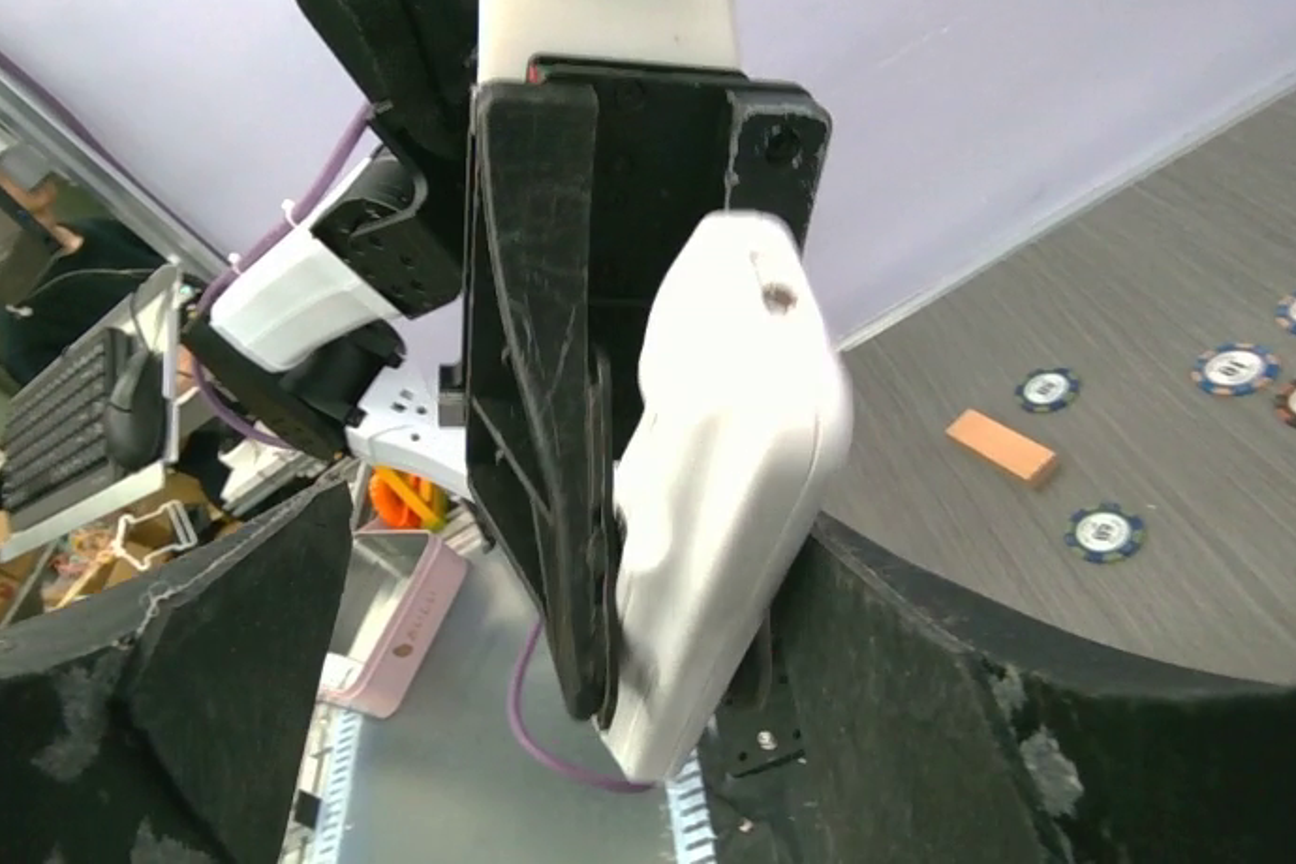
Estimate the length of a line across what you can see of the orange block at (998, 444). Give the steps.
Physical size ≈ 7.4 cm
Edges: (954, 421), (1050, 472)
Apparent size = √((1050 - 954)² + (472 - 421)²) = 109 px
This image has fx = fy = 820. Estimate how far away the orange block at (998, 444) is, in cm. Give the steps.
Depth = focal length · physical size / apparent size = 820 · 7.4 / 109 = 55.7 cm
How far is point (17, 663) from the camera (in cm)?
6.8
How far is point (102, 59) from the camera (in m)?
0.615
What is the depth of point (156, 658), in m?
0.080
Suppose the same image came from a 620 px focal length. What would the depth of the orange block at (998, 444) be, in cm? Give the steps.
Depth = focal length · physical size / apparent size = 620 · 7.4 / 109 = 42.1 cm
